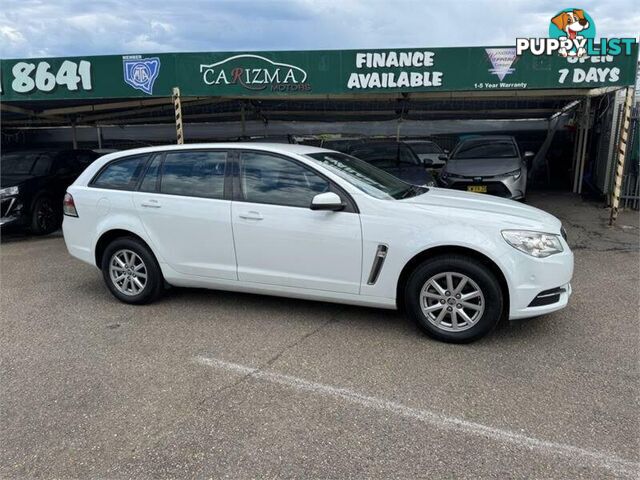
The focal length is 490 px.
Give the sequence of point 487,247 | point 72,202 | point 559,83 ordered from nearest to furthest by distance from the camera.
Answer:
1. point 487,247
2. point 72,202
3. point 559,83

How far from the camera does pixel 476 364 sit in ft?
12.0

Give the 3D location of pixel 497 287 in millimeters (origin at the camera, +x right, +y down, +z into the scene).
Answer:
(1371, 367, 3820)

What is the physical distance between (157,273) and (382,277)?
2.31m

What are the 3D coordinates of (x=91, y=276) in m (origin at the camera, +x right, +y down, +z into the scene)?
(-2.91, 0.47, 6.30)

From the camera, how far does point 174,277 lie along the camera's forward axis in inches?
193

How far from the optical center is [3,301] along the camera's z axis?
543cm

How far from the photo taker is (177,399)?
10.7ft

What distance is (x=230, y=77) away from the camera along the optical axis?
27.3ft

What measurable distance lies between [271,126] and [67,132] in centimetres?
948

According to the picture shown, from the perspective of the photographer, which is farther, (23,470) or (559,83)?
(559,83)

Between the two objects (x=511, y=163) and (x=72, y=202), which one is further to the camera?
(x=511, y=163)

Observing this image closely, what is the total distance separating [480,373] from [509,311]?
0.62 m

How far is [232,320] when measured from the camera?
4621 mm

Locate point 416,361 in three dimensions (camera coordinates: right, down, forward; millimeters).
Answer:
(725, 912, 3715)

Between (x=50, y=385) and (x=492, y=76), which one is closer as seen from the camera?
(x=50, y=385)

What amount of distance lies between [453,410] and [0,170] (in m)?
9.85

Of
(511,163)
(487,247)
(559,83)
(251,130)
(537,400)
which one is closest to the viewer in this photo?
(537,400)

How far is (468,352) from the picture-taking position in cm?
384

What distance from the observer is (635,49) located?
294 inches

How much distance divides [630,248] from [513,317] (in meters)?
4.55

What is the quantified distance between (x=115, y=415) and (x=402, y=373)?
1.93m

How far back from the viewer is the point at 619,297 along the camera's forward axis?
5082 millimetres
